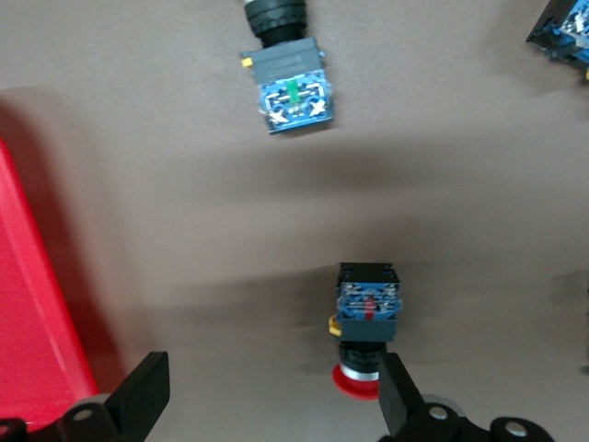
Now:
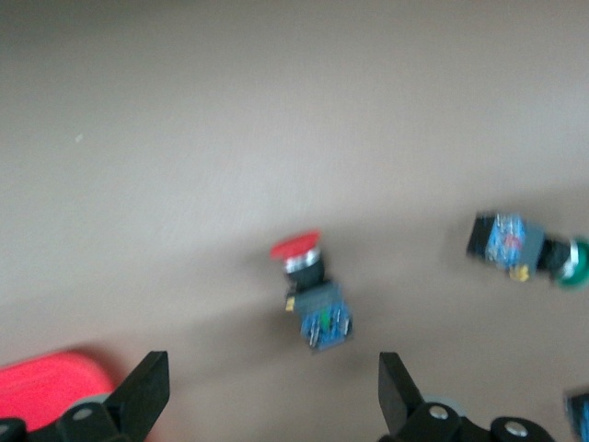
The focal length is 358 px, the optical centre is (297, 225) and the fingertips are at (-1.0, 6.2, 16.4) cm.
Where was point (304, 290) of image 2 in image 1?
[269, 46]
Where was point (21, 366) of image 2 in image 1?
out of view
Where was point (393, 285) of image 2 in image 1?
[402, 67]
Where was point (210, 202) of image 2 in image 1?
out of view
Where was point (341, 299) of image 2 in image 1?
[320, 69]
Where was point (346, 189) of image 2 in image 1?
out of view
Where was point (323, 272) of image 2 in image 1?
[303, 21]
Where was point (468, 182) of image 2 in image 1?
out of view
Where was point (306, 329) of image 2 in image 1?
[264, 99]
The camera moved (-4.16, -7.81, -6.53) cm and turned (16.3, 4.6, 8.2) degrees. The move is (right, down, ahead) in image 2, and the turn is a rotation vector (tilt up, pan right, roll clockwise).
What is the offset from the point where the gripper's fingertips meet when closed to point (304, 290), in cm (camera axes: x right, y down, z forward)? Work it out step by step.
In image 1: (269, 46)
Lens distortion: small
Corrected for the turn = (269, 46) rotated by (-16.3, -4.6, -8.2) degrees = (227, 166)
Shift in y = 166 - 290 = -124 px
Pixels from centre = 166 - 225 = -59 px
Depth = (focal length * move down - pixels from centre * move ahead) / shift = (358 * (-7.81) - (-59) * (-6.53)) / (-124) = (-2795.98 - 385.27) / (-124) = -3181.25 / (-124) = 25.7 cm
Right of the camera = (x - centre x) * depth / focal length = (304 - 297) * 25.7 / 358 = 0.5 cm
Down from the camera = (y - centre y) * depth / focal length = (290 - 225) * 25.7 / 358 = 4.7 cm
From the fingertips = (right, down, depth) - fingertips = (0.5, 4.7, 25.7) - (-1.0, 6.2, 16.4) = (1.5, -1.5, 9.3) cm
Between the fingers? no
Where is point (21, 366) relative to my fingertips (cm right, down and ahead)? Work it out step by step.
In image 1: out of view, so can't triangulate
Depth by eye: about 24.2 cm
Right of the camera: about -18.9 cm
Down from the camera: about 9.6 cm
From the fingertips = (right, down, depth) - fingertips = (-18.9, 9.6, 24.2) - (-1.0, 6.2, 16.4) = (-17.9, 3.4, 7.8) cm
Between the fingers? no
